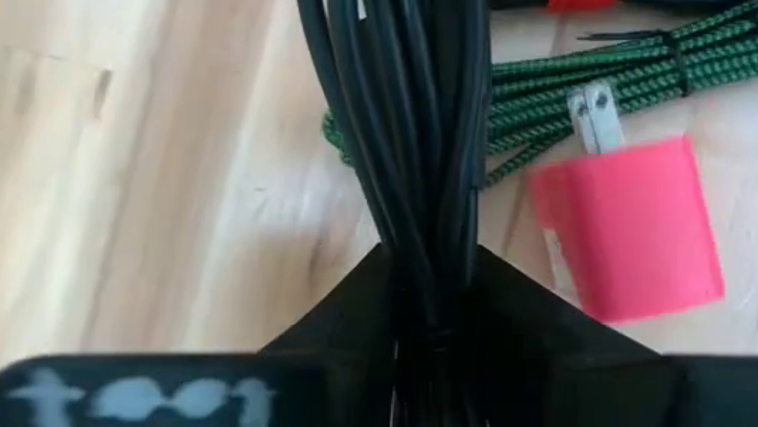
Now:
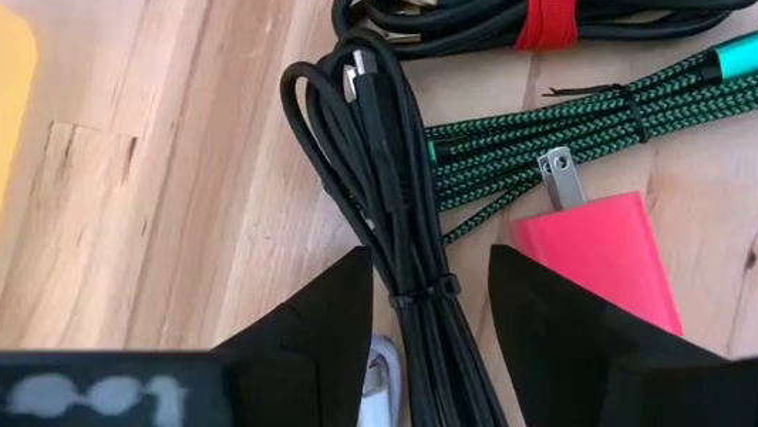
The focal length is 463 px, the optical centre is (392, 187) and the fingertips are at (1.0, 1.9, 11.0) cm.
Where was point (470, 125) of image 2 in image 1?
[495, 70]
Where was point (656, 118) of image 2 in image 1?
[702, 70]
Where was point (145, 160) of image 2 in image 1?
[120, 96]
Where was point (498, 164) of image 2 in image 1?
[524, 114]
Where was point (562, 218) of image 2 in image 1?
[599, 164]
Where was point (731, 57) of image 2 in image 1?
out of view
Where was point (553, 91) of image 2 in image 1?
[590, 35]
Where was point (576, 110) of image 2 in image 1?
[614, 57]
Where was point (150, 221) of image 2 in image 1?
[124, 165]
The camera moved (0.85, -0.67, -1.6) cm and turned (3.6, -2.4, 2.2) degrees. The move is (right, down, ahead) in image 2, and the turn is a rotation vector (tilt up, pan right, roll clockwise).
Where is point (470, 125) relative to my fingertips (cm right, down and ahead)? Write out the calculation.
Same point in image 1: (495, 70)
Lens distortion: small
With the camera's turn undone = (495, 70) rotated by (-3.6, 2.4, -2.2) degrees = (510, 95)
Disparity in x = 510 - 470 = 40 px
Pixels from centre = 510 - 392 = 118 px
Depth = (focal length * move right - pixels from centre * move ahead) / disparity = (463 * 0.85 - 118 * (-1.6)) / 40 = (393.55 - (-188.8)) / 40 = 582.35 / 40 = 14.6 cm
Right of the camera = (x - centre x) * depth / focal length = (470 - 392) * 14.6 / 463 = 2.5 cm
Down from the camera = (y - centre y) * depth / focal length = (125 - 187) * 14.6 / 463 = -2.0 cm
From the fingertips = (right, down, depth) - fingertips = (2.5, -2.0, 14.6) - (1.0, 1.9, 11.0) = (1.5, -3.9, 3.6) cm
Between the fingers? no
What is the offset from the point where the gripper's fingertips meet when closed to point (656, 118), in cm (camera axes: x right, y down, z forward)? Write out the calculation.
Same point in image 1: (702, 70)
Lens distortion: small
With the camera's turn undone = (702, 70) rotated by (-3.6, 2.4, -2.2) degrees = (722, 85)
Disparity in x = 722 - 656 = 66 px
Pixels from centre = 722 - 392 = 330 px
Depth = (focal length * move right - pixels from centre * move ahead) / disparity = (463 * 0.85 - 330 * (-1.6)) / 66 = (393.55 - (-528)) / 66 = 921.55 / 66 = 14.0 cm
Right of the camera = (x - centre x) * depth / focal length = (656 - 392) * 14.0 / 463 = 8.0 cm
Down from the camera = (y - centre y) * depth / focal length = (118 - 187) * 14.0 / 463 = -2.1 cm
From the fingertips = (right, down, depth) - fingertips = (8.0, -2.1, 14.0) - (1.0, 1.9, 11.0) = (7.0, -4.0, 3.0) cm
Between the fingers? no
